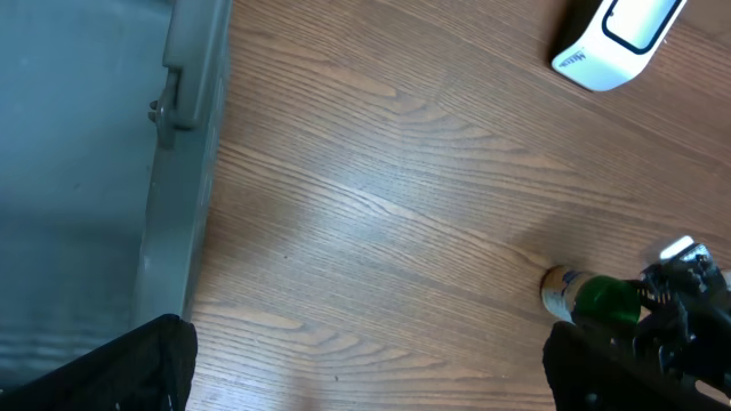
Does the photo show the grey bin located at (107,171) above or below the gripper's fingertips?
above
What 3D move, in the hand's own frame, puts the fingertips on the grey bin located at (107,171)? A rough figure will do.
left by 25 cm / down by 6 cm / forward by 27 cm
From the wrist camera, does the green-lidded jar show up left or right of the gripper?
right
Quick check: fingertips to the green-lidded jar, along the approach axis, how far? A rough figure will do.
24 cm
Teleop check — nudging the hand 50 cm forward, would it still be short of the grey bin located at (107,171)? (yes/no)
no
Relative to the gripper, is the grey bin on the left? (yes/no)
yes
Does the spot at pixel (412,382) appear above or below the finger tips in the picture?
below
